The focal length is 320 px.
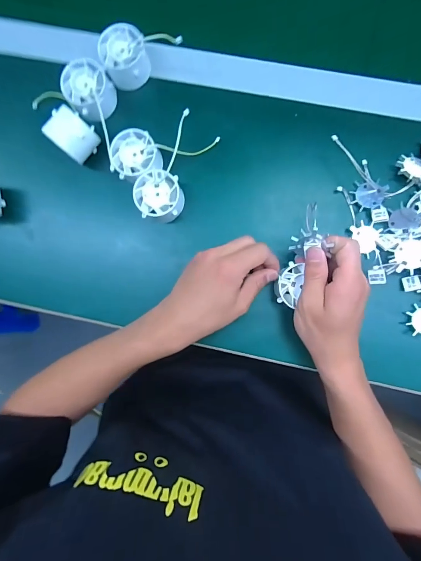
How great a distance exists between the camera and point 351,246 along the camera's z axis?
0.293 meters

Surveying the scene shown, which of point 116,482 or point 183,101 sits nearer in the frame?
point 116,482

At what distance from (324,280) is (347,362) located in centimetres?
8.3

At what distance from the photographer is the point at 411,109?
0.356m

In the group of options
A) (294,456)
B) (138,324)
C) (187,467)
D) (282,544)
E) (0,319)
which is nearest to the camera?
(282,544)

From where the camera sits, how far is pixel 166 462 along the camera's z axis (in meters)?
0.256

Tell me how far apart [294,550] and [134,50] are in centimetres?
47.1

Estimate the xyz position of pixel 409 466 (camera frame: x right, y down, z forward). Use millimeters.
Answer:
(211, 197, 334)

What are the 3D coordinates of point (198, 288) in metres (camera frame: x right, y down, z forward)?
(-0.012, 0.007, 0.302)

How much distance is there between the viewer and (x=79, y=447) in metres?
0.349

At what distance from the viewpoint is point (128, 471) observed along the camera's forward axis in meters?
0.240

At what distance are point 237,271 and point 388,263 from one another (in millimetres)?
170

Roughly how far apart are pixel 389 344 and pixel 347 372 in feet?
0.288

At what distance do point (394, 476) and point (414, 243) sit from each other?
0.236 meters

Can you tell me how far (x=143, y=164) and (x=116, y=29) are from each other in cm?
14.7

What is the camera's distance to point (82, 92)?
13.72 inches

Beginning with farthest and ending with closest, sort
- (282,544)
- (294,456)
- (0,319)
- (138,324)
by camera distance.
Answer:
1. (0,319)
2. (138,324)
3. (294,456)
4. (282,544)

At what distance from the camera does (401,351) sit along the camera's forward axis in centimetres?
35.4

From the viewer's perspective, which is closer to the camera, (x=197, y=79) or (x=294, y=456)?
(x=294, y=456)

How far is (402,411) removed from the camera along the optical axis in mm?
990

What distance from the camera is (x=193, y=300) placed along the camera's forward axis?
0.307m

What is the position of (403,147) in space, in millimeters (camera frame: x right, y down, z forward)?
(217, -150, 356)
